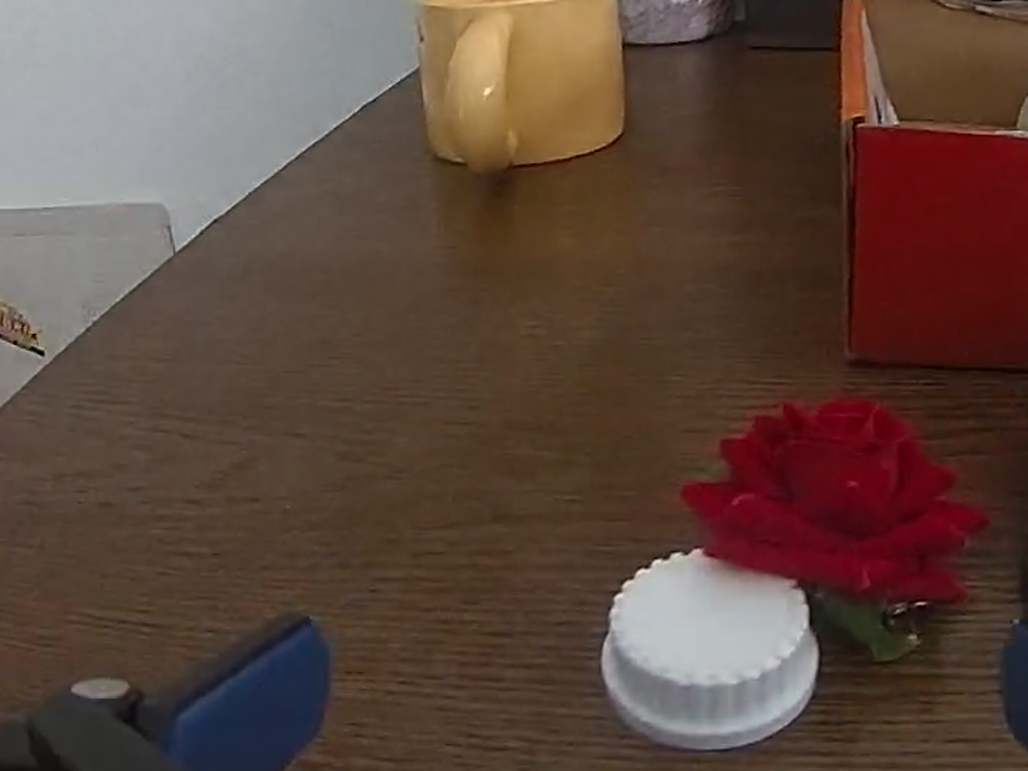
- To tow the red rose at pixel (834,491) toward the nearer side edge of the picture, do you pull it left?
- No.
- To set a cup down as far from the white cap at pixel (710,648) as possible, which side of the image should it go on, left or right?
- Left.
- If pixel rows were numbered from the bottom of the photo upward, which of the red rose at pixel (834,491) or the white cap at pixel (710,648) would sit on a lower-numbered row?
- The white cap.
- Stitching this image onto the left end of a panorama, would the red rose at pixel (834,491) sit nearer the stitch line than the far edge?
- Yes.
